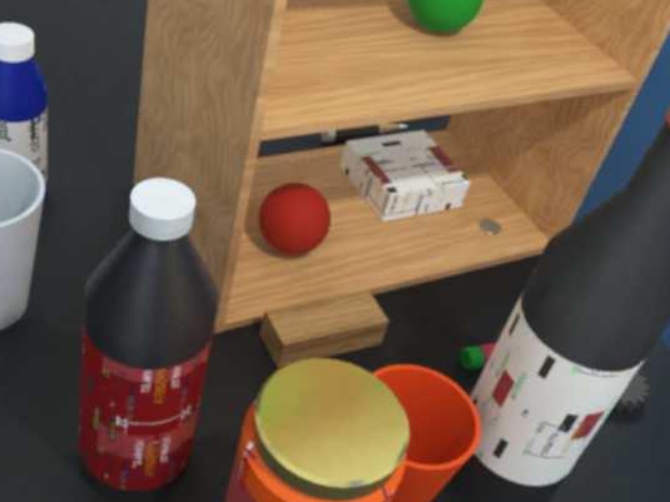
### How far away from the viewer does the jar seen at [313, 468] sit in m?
0.412

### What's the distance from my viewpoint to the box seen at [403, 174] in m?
0.781

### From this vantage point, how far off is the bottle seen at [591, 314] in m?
0.467

